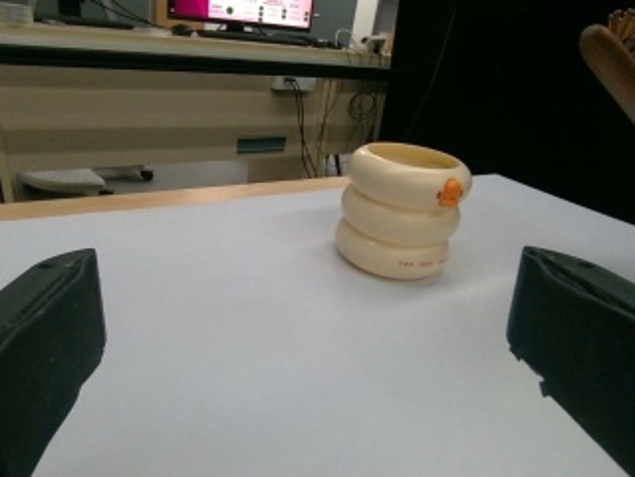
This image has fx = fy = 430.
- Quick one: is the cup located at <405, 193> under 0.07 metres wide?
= nope
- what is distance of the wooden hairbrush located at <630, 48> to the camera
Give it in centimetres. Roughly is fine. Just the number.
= 29
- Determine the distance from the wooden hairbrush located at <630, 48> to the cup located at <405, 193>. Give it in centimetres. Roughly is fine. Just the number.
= 17
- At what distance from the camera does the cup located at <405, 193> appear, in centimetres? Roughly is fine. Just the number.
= 33
